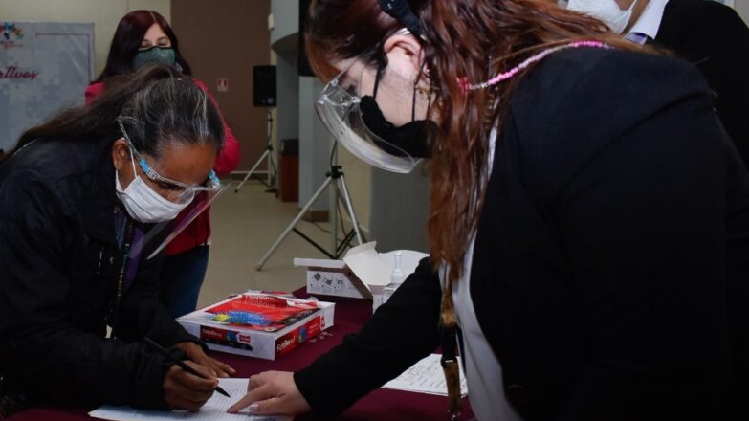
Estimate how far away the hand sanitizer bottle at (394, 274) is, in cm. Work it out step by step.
Endpoints: (401, 250), (385, 302)
True size ≈ 11.6 cm
Size in the image = sqrt((401 - 385)^2 + (302 - 250)^2) = 54 px
Focal length ≈ 760 px
Distance from the camera = focal length * true size / size in the image = 760 * 11.6 / 54 = 163.3 cm
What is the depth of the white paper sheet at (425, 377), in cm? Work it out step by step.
Endpoints: (385, 384), (467, 394)
True size ≈ 14.2 cm
Size in the image = sqrt((467 - 385)^2 + (394 - 384)^2) = 83 px
Distance from the camera = focal length * true size / size in the image = 760 * 14.2 / 83 = 130.0 cm
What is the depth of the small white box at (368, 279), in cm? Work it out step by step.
Endpoints: (294, 258), (403, 281)
True size ≈ 28.0 cm
Size in the image = sqrt((403 - 294)^2 + (281 - 258)^2) = 111 px
Distance from the camera = focal length * true size / size in the image = 760 * 28.0 / 111 = 191.7 cm
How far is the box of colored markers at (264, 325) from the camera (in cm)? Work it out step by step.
Endpoints: (186, 314), (319, 335)
True size ≈ 26.7 cm
Size in the image = sqrt((319 - 186)^2 + (335 - 314)^2) = 135 px
Distance from the camera = focal length * true size / size in the image = 760 * 26.7 / 135 = 150.3 cm
